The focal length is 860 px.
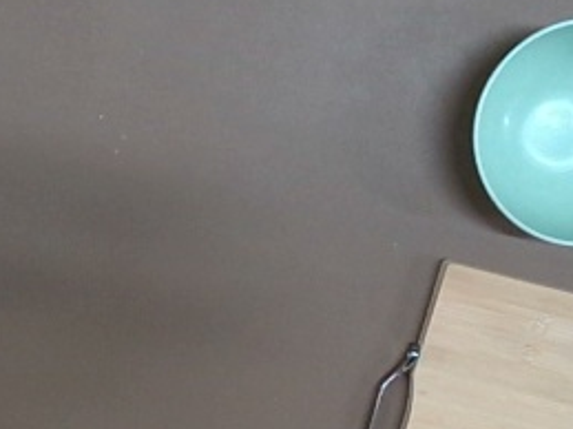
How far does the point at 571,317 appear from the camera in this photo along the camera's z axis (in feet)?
1.85

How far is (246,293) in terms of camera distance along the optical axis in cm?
56.7

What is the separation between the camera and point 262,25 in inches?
21.52

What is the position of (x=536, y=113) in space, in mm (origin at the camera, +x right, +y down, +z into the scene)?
(156, -63, 547)

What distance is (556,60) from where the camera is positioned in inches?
20.89

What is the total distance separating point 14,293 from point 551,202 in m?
0.35

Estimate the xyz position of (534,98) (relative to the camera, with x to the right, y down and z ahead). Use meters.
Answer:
(0.154, -0.072, 0.543)

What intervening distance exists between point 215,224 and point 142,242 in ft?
0.16

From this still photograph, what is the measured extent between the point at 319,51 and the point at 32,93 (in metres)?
0.19

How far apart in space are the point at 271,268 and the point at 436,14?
19.4cm

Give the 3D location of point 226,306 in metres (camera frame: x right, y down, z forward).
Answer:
(-0.040, 0.061, 0.568)

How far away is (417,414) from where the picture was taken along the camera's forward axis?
0.57 metres

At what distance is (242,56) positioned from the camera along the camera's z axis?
0.55 meters

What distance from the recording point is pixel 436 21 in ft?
1.80

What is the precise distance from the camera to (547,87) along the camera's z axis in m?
0.54

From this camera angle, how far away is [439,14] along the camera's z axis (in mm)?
548

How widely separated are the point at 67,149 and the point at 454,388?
29.8 cm

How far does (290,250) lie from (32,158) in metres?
0.18
